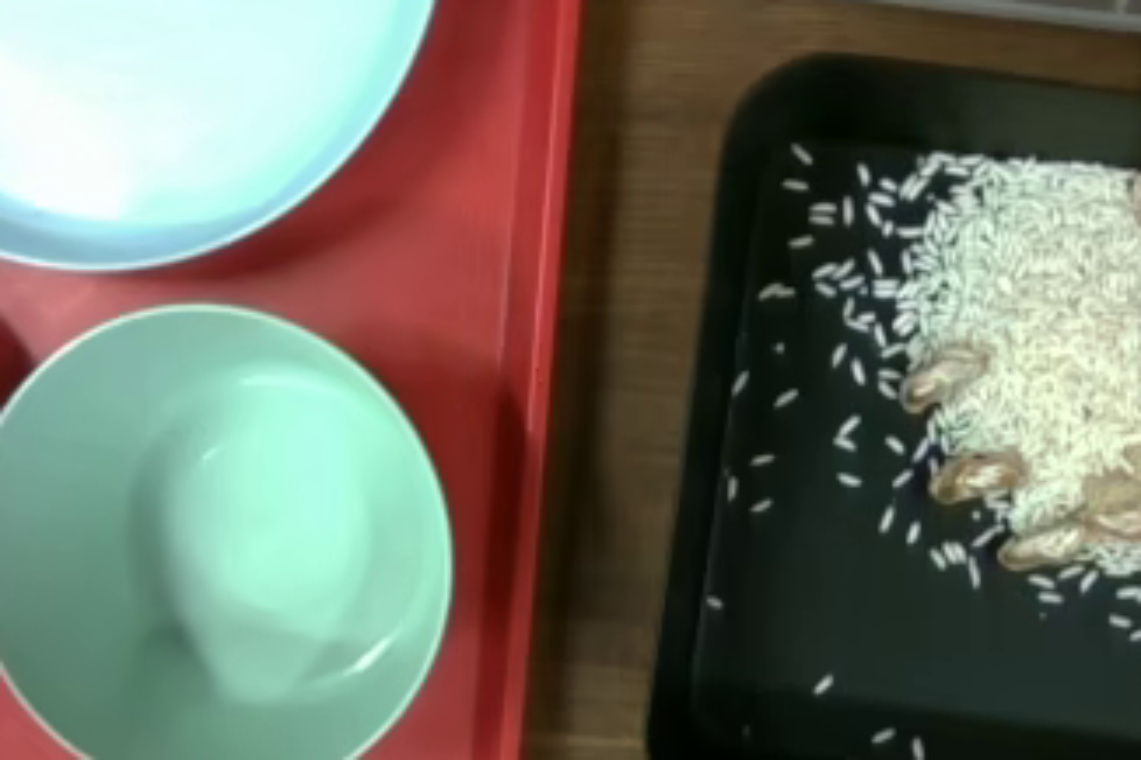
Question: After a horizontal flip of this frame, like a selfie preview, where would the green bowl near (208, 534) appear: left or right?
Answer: Right

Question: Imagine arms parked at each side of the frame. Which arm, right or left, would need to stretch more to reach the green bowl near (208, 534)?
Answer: Right

